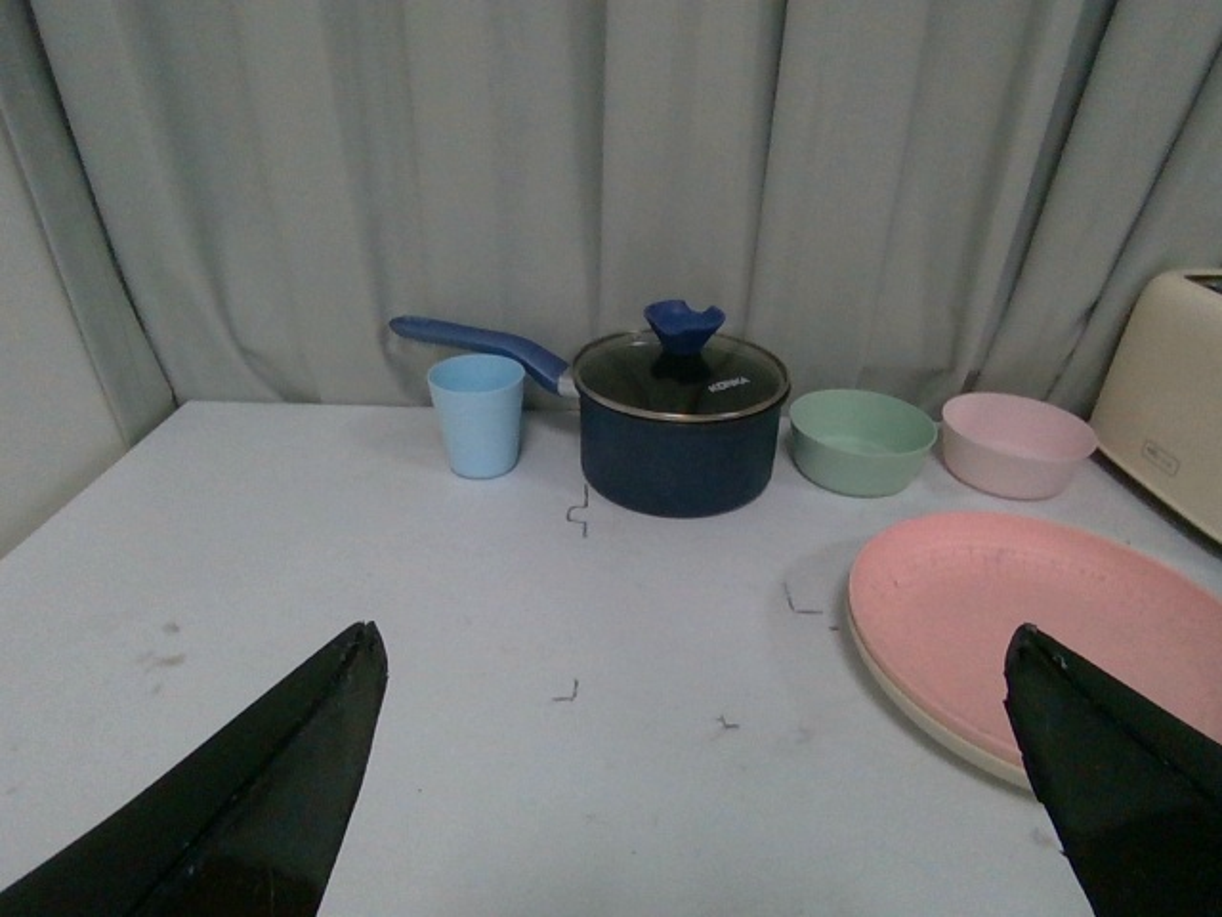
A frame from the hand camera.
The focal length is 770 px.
Please provide the camera-relative position of the cream toaster as an (x, y, z) triple in millimetres, using the convention x right, y down, z forward.

(434, -40, 601)

